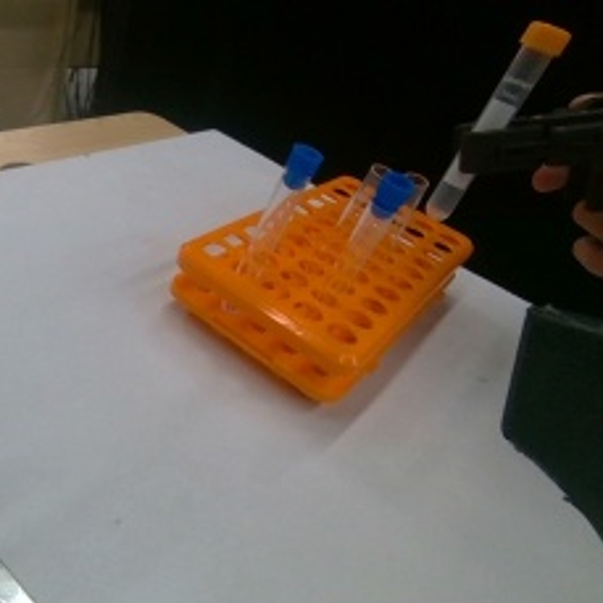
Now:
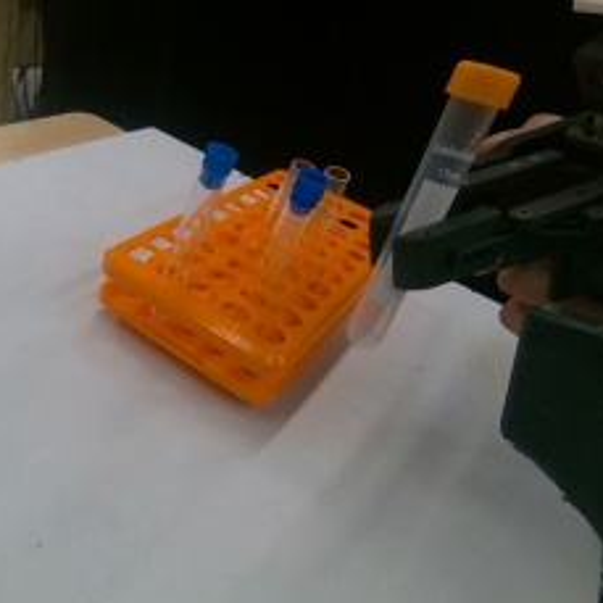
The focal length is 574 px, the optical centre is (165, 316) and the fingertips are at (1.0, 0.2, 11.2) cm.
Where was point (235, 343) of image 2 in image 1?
[307, 341]
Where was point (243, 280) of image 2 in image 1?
[314, 280]
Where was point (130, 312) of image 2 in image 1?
[201, 306]
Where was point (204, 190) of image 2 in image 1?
[285, 190]
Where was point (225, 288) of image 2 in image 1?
[296, 287]
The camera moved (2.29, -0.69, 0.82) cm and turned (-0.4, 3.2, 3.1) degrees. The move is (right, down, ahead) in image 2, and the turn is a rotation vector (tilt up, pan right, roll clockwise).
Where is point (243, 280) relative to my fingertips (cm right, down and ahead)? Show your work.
Same point in image 1: (314, 280)
Lens distortion: small
Without the rotation = (314, 280) rotated by (0.4, -3.2, -3.1) degrees = (278, 269)
Disparity in x = 278 - 243 = 35 px
Pixels from centre = 278 - 165 = 113 px
Depth = (focal length * move right - pixels from centre * move ahead) / disparity = (574 * 2.29 - 113 * 0.82) / 35 = (1314.46 - 92.66) / 35 = 1221.8 / 35 = 34.9 cm
Right of the camera = (x - centre x) * depth / focal length = (243 - 165) * 34.9 / 574 = 4.7 cm
Down from the camera = (y - centre y) * depth / focal length = (280 - 316) * 34.9 / 574 = -2.2 cm
Offset = (right, down, depth) - fingertips = (4.7, -2.2, 34.9) - (1.0, 0.2, 11.2) = (3.7, -2.4, 23.7) cm
Would closing now pinch that exact spot? no
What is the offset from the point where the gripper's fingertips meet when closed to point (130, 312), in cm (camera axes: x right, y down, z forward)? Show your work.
Same point in image 1: (201, 306)
Lens distortion: small
Without the rotation = (201, 306) rotated by (0.4, -3.2, -3.1) degrees = (168, 301)
Disparity in x = 168 - 130 = 38 px
Pixels from centre = 168 - 165 = 3 px
Depth = (focal length * move right - pixels from centre * move ahead) / disparity = (574 * 2.29 - 3 * 0.82) / 38 = (1314.46 - 2.46) / 38 = 1312 / 38 = 34.5 cm
Right of the camera = (x - centre x) * depth / focal length = (130 - 165) * 34.5 / 574 = -2.1 cm
Down from the camera = (y - centre y) * depth / focal length = (312 - 316) * 34.5 / 574 = -0.2 cm
Offset = (right, down, depth) - fingertips = (-2.1, -0.2, 34.5) - (1.0, 0.2, 11.2) = (-3.1, -0.4, 23.3) cm
Would closing now pinch that exact spot? no
